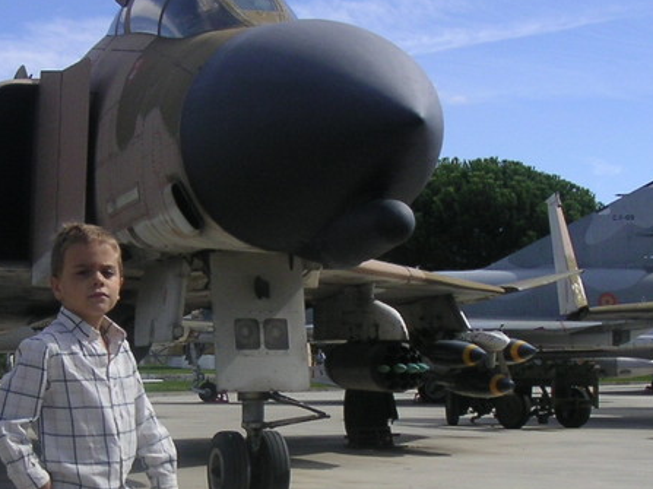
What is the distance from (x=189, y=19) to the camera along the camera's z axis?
311 inches

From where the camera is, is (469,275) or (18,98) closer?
(18,98)

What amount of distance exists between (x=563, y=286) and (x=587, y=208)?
3853 cm

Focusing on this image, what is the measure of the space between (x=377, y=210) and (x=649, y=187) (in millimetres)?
30154

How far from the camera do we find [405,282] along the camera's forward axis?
12278 mm

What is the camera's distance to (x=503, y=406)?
59.1 feet

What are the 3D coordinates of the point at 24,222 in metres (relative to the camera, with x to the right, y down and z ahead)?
(-2.19, -0.17, 8.95)

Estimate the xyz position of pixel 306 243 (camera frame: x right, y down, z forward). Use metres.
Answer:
(-0.11, -0.01, 6.80)

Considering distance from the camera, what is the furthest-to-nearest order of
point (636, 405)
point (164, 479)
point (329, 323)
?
point (636, 405) > point (329, 323) > point (164, 479)

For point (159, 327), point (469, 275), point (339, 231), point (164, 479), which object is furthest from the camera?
point (469, 275)

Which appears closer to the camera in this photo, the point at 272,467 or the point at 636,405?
the point at 272,467

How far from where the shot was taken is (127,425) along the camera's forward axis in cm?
366

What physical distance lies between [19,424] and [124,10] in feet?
18.4

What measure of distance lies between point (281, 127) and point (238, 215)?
658mm

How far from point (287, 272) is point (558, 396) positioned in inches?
438

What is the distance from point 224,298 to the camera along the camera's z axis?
25.4 ft

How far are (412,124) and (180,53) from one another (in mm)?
1908

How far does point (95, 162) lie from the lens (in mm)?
8144

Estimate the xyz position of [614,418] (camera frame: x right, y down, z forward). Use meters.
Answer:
(4.83, 2.94, 21.38)

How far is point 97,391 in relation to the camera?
3578mm

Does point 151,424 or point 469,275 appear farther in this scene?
point 469,275

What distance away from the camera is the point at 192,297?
32.3 feet

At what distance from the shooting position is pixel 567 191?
2524 inches
